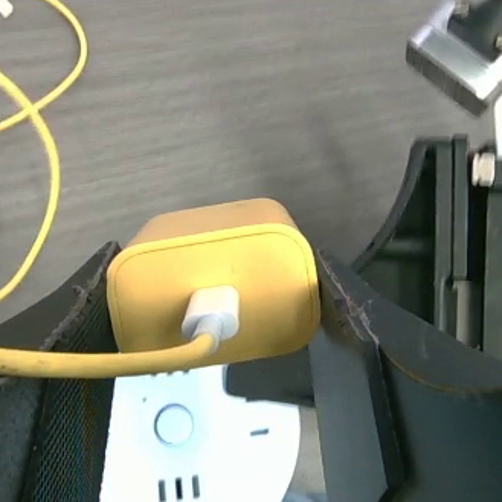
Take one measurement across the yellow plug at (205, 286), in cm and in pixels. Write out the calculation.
Physical size ≈ 4.2 cm
Endpoints: (108, 303), (314, 269)
Size in the image = sqrt((314 - 108)^2 + (303 - 269)^2) = 209 px
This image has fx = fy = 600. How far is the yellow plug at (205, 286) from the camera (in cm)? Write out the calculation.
Distance from the camera = focal length * physical size / size in the image = 600 * 4.2 / 209 = 12.1 cm
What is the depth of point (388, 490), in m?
0.079
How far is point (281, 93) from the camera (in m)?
0.345
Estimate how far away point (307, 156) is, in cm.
33.4
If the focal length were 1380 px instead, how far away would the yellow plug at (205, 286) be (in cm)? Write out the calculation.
Distance from the camera = focal length * physical size / size in the image = 1380 * 4.2 / 209 = 27.7 cm
